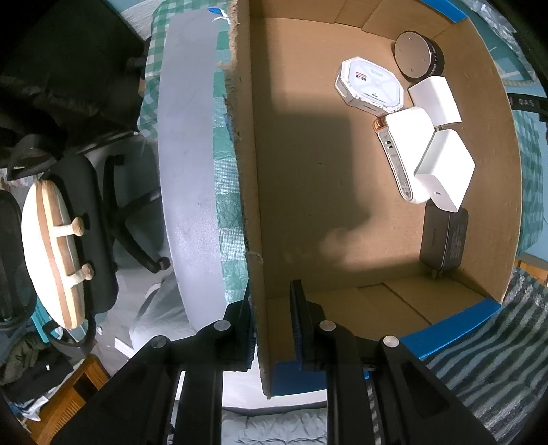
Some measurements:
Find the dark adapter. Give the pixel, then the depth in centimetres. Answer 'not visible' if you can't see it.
444,238, 15.7 cm
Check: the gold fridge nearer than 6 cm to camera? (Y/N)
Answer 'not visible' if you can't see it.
not visible
